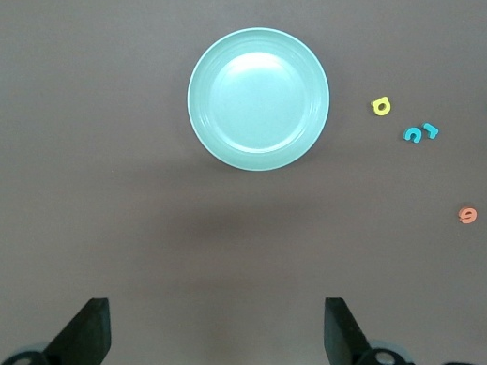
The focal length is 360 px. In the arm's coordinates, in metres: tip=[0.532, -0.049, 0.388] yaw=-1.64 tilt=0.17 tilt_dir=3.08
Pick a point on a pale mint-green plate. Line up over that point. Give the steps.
Pale mint-green plate: at (258, 86)
Where the gripper would land: (233, 143)
Offset right in the image ~ 0.038 m
Offset up in the image ~ 0.081 m
Image right, in the arm's axes = (cos(yaw), sin(yaw)) = (cos(-1.64), sin(-1.64)) = (-0.069, -0.998)
Image up, in the arm's axes = (-sin(yaw), cos(yaw)) = (0.998, -0.069)
Move = offset right * image right + offset up * image up = 0.038 * (-0.069, -0.998) + 0.081 * (0.998, -0.069) = (0.078, -0.044) m
New position = tip + move = (0.532, -0.049) + (0.078, -0.044) = (0.610, -0.093) m
Length of the move = sqrt(0.078**2 + (-0.044)**2) = 0.090 m
Lined up before the move (within 0.02 m)? 0.090 >= 0.02, so no
